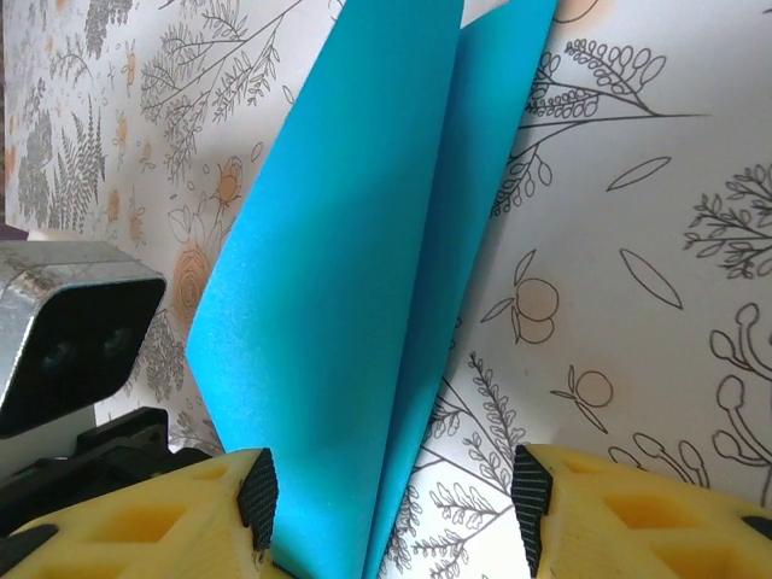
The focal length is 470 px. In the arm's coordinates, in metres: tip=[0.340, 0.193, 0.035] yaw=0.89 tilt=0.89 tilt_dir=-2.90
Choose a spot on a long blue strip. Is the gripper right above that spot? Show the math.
Long blue strip: at (296, 343)
Where the gripper would land: (462, 444)
Error right in the picture ≈ -0.020 m
Error up in the picture ≈ 0.024 m
Picture right, in the arm's axes = (cos(yaw), sin(yaw)) = (cos(0.89), sin(0.89)) = (0.629, 0.777)
Picture up, in the arm's axes = (-sin(yaw), cos(yaw)) = (-0.777, 0.629)
Move = error right × picture right + error up × picture up = -0.020 × (0.629, 0.777) + 0.024 × (-0.777, 0.629) = (-0.031, 0.000) m
New position = tip + move = (0.340, 0.193) + (-0.031, 0.000) = (0.309, 0.193) m
Distance to move = √((-0.031)² + 0.000²) = 0.031 m
Lined up (within 0.02 m)? 0.031 ≥ 0.02, so no
